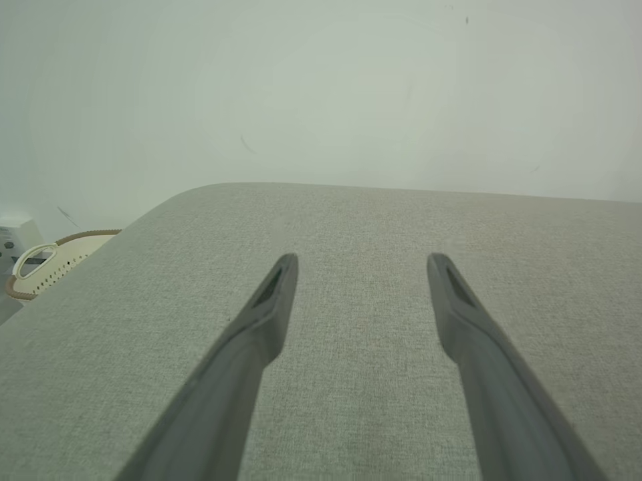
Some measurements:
- How far back from pixel (565, 327) is pixel (390, 45) along the optical axis? (Unit: centimetres) Reply in plain English.
- Estimated 29.6 cm.
- Which one is less deep in the scene, pixel (419, 240) or pixel (515, 395)? Reply in plain English.
- Pixel (515, 395) is nearer.
- So how much further back is pixel (208, 19) than pixel (517, 256), then? (Unit: centimetres) Reply in plain English.
- The gap is 25.5 cm.
- distance camera pixel (235, 81)
(Unit: centimetres) Reply in plain English.
- That's 57.6 cm.
- Please give distance of pixel (565, 327) from pixel (515, 395). (Unit: centimetres) Reply in plain English.
- ~21.0 cm
